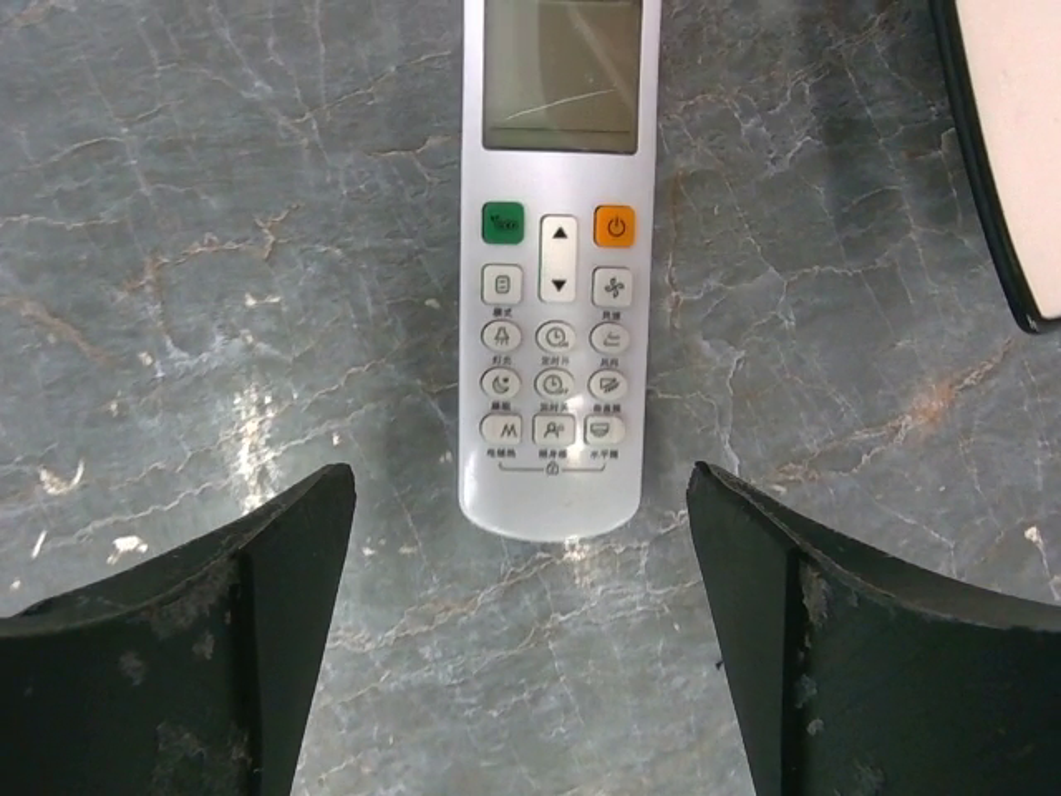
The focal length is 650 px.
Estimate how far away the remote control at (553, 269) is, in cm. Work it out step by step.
Real span ~ 4.5 cm
Opposite edges: (461, 268), (648, 272)
Span in the image = sqrt((648 - 461)**2 + (272 - 268)**2) = 187 px
Depth = focal length * real span / span in the image = 650 * 4.5 / 187 = 15.6 cm
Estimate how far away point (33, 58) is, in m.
0.157
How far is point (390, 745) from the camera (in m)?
0.190
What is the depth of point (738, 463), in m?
0.188
